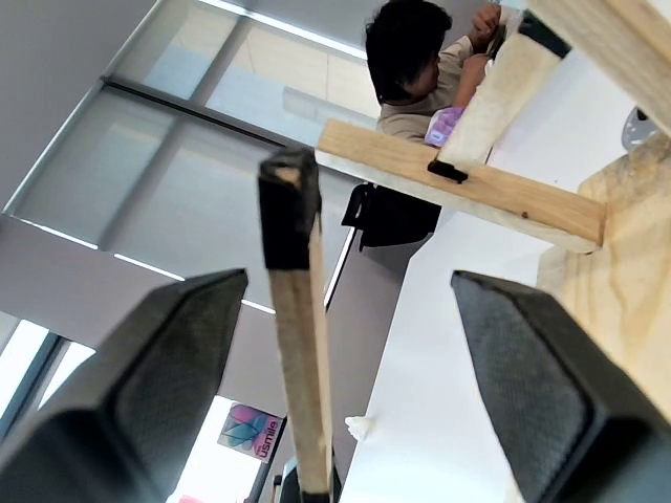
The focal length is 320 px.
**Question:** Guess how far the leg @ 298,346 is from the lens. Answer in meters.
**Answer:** around 0.089 m

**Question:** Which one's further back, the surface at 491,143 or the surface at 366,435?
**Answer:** the surface at 366,435

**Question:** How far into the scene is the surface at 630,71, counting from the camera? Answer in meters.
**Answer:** around 0.125 m

